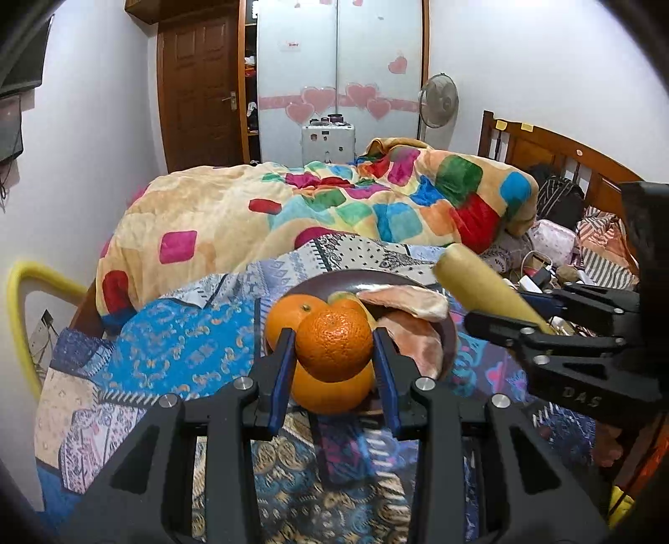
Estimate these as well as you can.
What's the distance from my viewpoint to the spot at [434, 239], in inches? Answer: Approximately 22.1 inches.
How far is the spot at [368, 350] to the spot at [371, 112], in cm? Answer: It's about 218.6 centimetres.
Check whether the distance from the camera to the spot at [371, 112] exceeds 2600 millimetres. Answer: No.
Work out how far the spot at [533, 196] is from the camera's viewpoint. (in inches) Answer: I'd estimate 20.9 inches.
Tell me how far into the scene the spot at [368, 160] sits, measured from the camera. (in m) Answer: 1.107 metres from the camera.
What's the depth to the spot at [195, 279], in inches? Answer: It's about 17.6 inches away.
